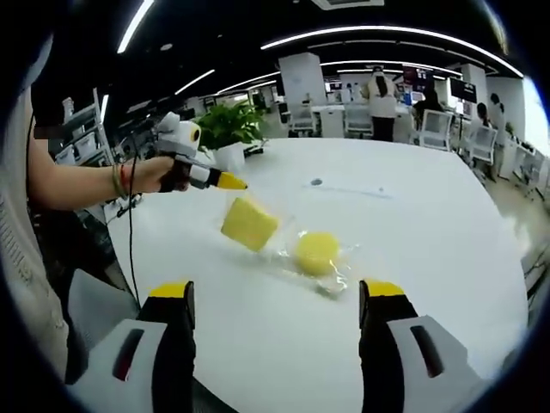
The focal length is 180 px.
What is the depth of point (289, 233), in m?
0.41
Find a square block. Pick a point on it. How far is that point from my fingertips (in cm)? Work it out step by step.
Where the fingertips would meet: pixel (291, 278), depth: about 12.8 cm
Square block: pixel (249, 223), depth: about 31.6 cm
Ahead = object depth - fingertip depth = 31.6 - 12.8 = 18.8 cm
Right of the fingertips: about -5.8 cm
Down from the fingertips: about -2.1 cm
Distance = sqrt(ahead^2 + right^2 + down^2) = sqrt(18.8^2 + (-5.8)^2 + (-2.1)^2) = 19.8 cm
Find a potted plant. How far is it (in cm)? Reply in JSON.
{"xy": [228, 125], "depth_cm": 70.9}
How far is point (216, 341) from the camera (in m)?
0.22
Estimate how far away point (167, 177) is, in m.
0.29
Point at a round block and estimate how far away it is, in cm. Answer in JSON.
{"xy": [316, 252], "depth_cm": 29.9}
